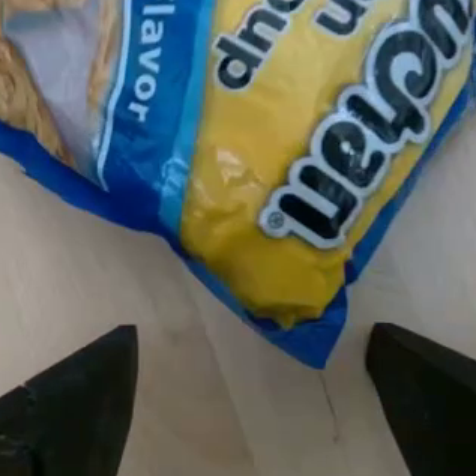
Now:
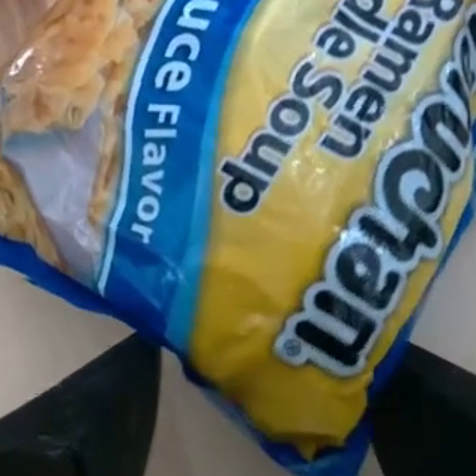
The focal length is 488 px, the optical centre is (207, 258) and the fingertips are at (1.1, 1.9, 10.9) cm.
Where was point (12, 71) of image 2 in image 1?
out of view
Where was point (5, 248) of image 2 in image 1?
[6, 135]
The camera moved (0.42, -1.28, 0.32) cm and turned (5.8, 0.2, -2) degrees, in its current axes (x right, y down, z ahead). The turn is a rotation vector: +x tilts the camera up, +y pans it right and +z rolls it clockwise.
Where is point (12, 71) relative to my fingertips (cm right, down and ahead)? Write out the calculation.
In image 1: out of view, so can't triangulate
Estimated depth ≈ 9.0 cm
Right of the camera = (x - centre x) × depth / focal length = (12 - 207) × 9.0 / 488 = -3.6 cm
Down from the camera = (y - centre y) × depth / focal length = (71 - 258) × 9.0 / 488 = -3.4 cm
From the fingertips = (right, down, depth) - fingertips = (-3.6, -3.4, 9.0) - (1.1, 1.9, 10.9) = (-4.7, -5.3, -1.9) cm
Between the fingers? no
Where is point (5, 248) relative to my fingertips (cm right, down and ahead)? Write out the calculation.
In image 1: (6, 135)
Lens distortion: small
Without the rotation = (6, 135) rotated by (-5.8, -0.2, 2) degrees = (12, 179)
Disparity in y = 179 - 248 = -69 px
Pixels from centre = 179 - 258 = -79 px
Depth = (focal length × move down - pixels from centre × move ahead) / disparity = (488 × (-1.28) - (-79) × 0.32) / (-69) = (-624.64 - (-25.28)) / (-69) = -599.36 / (-69) = 8.7 cm
Right of the camera = (x - centre x) × depth / focal length = (5 - 207) × 8.7 / 488 = -3.6 cm
Down from the camera = (y - centre y) × depth / focal length = (248 - 258) × 8.7 / 488 = -0.2 cm
From the fingertips = (right, down, depth) - fingertips = (-3.6, -0.2, 8.7) - (1.1, 1.9, 10.9) = (-4.7, -2.1, -2.2) cm
Between the fingers? no
